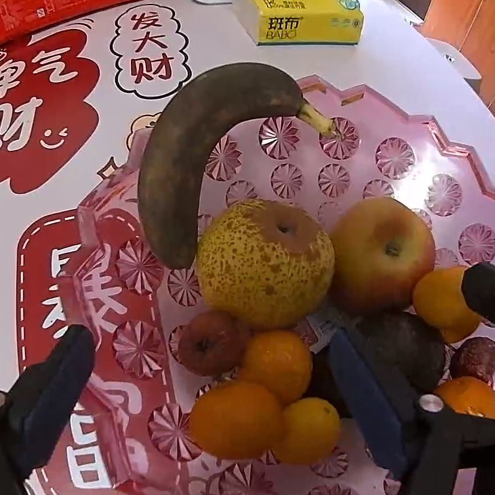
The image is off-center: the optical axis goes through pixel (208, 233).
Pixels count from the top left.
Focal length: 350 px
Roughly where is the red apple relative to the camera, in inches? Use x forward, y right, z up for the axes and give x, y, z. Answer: (6.7, 3.7, -0.2)
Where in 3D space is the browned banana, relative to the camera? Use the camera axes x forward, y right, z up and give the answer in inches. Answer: (6.7, 0.5, 2.9)
